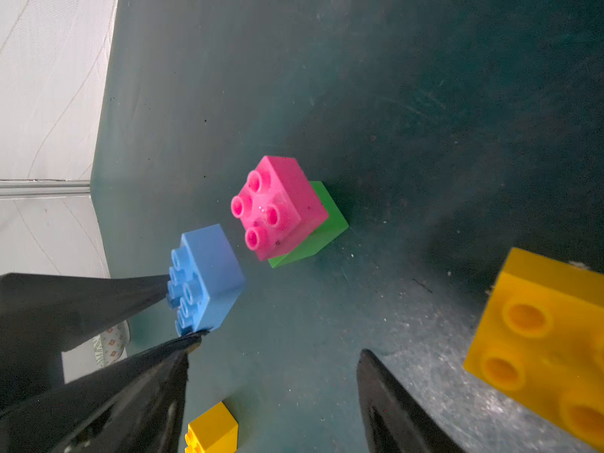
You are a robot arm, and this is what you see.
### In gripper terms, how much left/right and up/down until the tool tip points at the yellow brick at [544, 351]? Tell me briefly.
Shift 71 mm to the right and 31 mm up.

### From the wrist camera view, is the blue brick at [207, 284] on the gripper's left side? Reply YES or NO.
YES

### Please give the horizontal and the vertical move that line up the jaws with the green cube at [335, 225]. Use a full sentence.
The offset is 37 mm to the right and 25 mm up.

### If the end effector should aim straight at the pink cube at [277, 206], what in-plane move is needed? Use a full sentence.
The offset is 4 mm to the right and 48 mm up.

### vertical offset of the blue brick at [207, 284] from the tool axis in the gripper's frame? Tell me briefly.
10 mm up in the tool frame.

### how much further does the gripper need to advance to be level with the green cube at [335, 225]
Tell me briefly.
About 60 mm along the axis.

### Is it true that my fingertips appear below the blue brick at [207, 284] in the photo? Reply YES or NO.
YES.

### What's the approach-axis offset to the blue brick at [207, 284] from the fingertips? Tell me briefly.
The blue brick at [207, 284]: 33 mm.

